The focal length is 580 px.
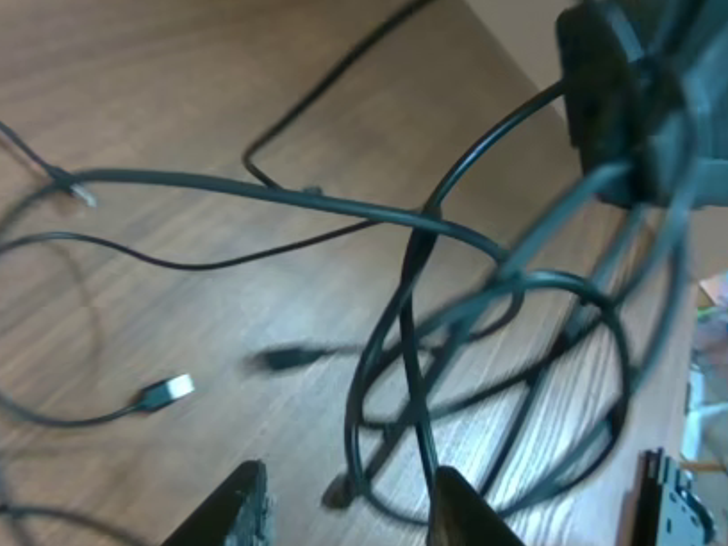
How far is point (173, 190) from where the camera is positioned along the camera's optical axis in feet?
1.35

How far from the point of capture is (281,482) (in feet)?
1.20

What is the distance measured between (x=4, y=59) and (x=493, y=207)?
47.5cm

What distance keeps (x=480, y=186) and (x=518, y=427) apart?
273 millimetres

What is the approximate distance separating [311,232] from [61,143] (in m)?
0.19

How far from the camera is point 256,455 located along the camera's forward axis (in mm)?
364

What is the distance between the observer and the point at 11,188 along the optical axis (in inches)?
13.50

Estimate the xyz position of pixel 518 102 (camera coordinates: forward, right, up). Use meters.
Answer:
(0.804, 0.212, 0.234)

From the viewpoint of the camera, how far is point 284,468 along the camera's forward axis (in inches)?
14.64

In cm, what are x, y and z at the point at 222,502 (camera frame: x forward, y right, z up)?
(7.5, -1.9, -3.0)

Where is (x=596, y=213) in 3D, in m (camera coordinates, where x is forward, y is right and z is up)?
(0.799, 0.319, 0.082)

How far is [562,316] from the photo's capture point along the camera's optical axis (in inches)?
25.32

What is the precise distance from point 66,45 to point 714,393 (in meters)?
2.74

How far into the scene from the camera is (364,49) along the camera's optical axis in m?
0.63

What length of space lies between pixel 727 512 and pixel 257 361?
2.06m

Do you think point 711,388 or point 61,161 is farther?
point 711,388

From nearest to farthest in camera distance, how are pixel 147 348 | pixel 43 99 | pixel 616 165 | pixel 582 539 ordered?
1. pixel 616 165
2. pixel 147 348
3. pixel 43 99
4. pixel 582 539

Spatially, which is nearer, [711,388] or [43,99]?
[43,99]

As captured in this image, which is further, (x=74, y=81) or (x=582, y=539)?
(x=582, y=539)

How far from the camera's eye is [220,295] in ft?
1.31

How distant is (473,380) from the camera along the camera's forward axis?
51.3 centimetres

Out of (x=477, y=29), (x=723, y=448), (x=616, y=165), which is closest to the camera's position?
(x=616, y=165)

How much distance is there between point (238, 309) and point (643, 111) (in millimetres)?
320
